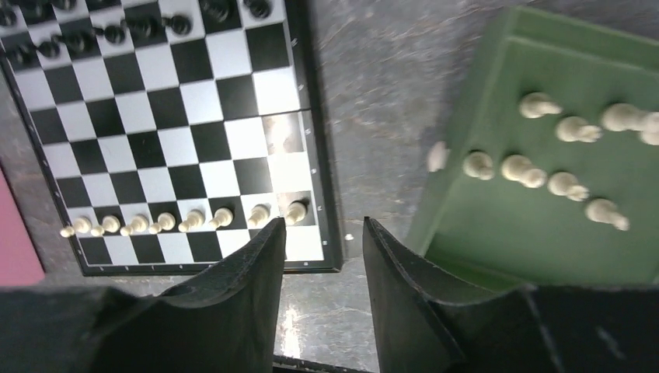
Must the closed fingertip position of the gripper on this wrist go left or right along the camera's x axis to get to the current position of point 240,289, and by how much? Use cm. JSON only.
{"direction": "left", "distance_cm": 1.9}

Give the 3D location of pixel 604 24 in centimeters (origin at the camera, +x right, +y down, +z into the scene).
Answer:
(18.1, -10.6, 21.7)

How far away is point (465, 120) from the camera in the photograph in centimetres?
20.8

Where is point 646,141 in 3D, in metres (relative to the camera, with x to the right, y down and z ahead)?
(0.219, -0.031, 0.228)

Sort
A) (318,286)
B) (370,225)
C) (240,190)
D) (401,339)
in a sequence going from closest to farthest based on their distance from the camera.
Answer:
(401,339)
(370,225)
(240,190)
(318,286)

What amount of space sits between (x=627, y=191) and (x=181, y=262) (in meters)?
0.375

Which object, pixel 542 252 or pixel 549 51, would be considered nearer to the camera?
pixel 549 51

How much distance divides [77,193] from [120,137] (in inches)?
3.25

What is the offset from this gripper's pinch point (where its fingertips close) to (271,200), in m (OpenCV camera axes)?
(-0.046, -0.007, 0.133)

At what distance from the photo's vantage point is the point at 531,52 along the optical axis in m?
0.228

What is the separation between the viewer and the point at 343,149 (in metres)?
0.275

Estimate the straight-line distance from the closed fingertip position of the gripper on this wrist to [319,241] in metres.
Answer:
0.140

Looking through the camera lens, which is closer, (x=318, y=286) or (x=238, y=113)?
(x=238, y=113)

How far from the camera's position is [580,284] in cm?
27.0

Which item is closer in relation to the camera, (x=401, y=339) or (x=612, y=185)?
(x=401, y=339)

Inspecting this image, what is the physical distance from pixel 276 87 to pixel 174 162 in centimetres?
11.4

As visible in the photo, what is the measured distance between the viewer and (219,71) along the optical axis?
0.257 m

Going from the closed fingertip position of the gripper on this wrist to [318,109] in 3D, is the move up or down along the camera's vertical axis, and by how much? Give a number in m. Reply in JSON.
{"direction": "up", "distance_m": 0.078}

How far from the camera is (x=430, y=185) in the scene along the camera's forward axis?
25.6cm

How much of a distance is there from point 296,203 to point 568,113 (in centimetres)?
21.2

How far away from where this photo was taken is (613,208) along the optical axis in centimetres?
24.0

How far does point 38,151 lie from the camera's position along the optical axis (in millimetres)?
314

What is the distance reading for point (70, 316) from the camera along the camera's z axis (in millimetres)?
33

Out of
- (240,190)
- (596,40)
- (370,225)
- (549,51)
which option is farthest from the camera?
(240,190)

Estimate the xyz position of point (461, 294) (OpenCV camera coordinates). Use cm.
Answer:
(2.7, 2.2, 6.7)

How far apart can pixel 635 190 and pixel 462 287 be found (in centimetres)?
25.8

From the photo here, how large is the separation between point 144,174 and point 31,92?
0.123 meters
